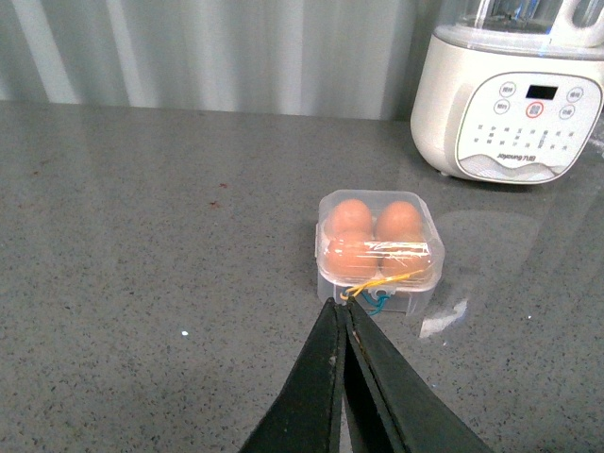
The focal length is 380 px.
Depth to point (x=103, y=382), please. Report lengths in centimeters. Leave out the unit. 25.1
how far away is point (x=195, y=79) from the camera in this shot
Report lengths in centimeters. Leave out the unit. 69.2
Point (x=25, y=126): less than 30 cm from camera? no
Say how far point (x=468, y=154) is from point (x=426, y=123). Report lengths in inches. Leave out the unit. 3.0
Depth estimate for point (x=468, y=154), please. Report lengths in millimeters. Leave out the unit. 466
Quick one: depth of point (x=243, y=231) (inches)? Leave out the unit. 15.7
